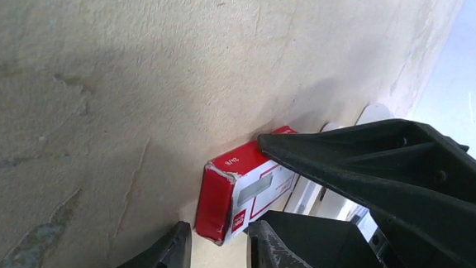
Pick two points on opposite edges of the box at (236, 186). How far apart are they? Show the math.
Actual size ≈ 4.2 cm
Opposite edges: (196, 219), (269, 160)
Size in the image = sqrt((269 - 196)^2 + (219 - 160)^2) = 94 px
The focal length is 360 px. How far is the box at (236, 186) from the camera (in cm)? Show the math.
Distance = focal length * actual size / size in the image = 360 * 4.2 / 94 = 16.1 cm
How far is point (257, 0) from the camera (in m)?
0.13
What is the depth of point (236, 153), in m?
0.16
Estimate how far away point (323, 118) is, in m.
0.25
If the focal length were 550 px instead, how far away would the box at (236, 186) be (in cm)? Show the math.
Distance = focal length * actual size / size in the image = 550 * 4.2 / 94 = 24.6 cm
